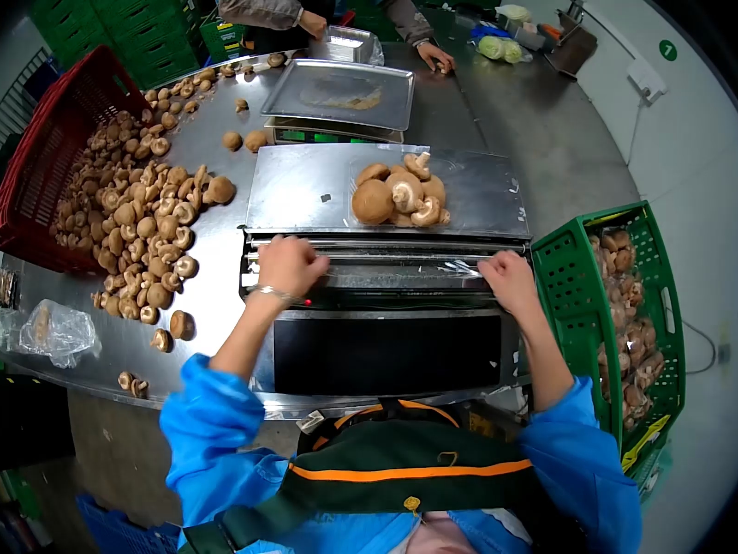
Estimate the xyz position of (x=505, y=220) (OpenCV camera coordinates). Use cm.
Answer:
(23.3, -9.5, 43.9)

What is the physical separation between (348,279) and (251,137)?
1.565 ft

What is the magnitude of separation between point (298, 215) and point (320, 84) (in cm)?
38.8

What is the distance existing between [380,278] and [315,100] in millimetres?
443

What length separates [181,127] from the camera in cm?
65.4

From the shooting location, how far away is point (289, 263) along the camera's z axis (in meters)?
0.313

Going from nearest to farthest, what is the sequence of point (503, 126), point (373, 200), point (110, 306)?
point (373, 200)
point (110, 306)
point (503, 126)

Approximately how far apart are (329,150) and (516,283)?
0.365m

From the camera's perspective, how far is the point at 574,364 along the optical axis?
45.3 centimetres

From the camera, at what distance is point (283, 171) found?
437 mm

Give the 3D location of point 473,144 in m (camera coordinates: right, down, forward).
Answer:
(0.278, -0.346, 0.656)

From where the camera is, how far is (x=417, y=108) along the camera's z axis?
673 mm

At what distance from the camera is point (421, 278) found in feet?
1.362

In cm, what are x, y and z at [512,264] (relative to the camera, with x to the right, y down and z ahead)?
(19.7, -1.7, 35.3)

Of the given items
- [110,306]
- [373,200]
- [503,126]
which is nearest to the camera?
[373,200]

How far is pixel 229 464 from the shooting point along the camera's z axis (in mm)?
201

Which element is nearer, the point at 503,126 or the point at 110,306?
the point at 110,306

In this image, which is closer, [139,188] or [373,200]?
[373,200]

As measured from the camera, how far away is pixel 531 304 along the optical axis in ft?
1.064

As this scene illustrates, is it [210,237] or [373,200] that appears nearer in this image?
[373,200]

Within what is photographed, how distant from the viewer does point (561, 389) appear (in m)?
0.290

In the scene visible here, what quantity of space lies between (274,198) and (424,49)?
0.706m

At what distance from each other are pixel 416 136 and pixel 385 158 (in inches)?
10.86
